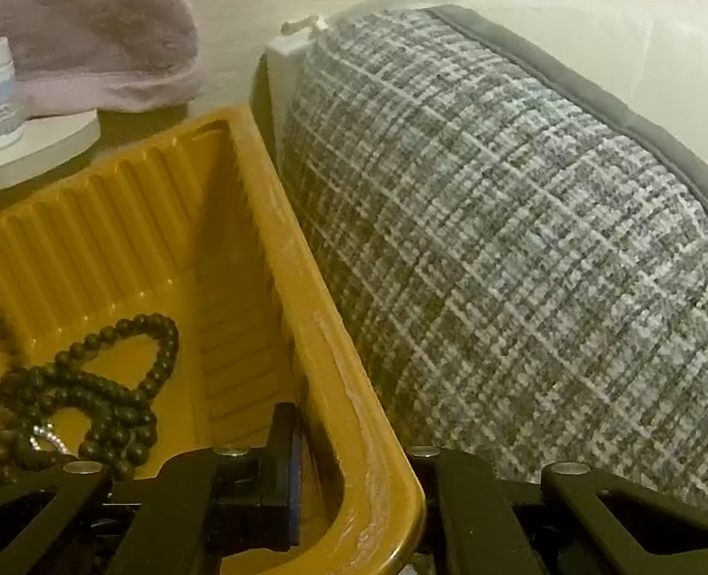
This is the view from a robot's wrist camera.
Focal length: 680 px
> Which is further into the scene, the point at <363, 324> or the point at <166, 110>?
point at <166, 110>
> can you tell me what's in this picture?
a black gripper is at the edge of a yellow plastic bin with dark beaded strings in it, next to a grey woven cushion-like item and near a pinkish towel.
> Depth ordering question: the grey woven cushion seen at <641, 284> in front of the yellow tray seen at <161, 211> relative to the camera? Write 1 for yes and 0 for no.
1
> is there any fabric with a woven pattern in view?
yes, there is
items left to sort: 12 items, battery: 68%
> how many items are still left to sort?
there are 12 items left to sort.
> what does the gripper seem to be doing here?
gripping or moving the bin, it seems
